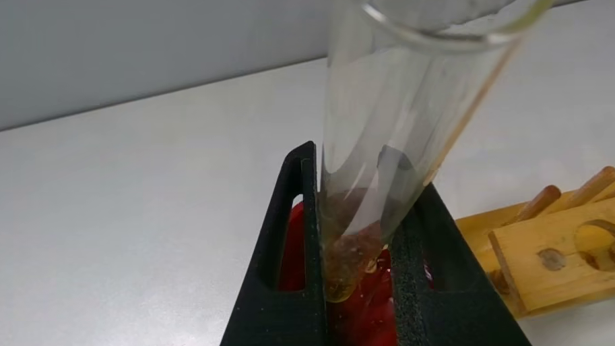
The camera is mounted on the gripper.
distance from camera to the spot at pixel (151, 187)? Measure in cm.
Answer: 30.5 centimetres.
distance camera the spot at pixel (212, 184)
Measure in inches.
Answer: 11.9 inches.
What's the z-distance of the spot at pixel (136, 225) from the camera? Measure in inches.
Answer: 11.6 inches.
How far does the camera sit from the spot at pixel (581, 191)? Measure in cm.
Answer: 21.3 centimetres.
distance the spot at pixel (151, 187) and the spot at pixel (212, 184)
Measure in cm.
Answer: 4.3 centimetres.
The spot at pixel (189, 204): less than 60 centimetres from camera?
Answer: Yes.
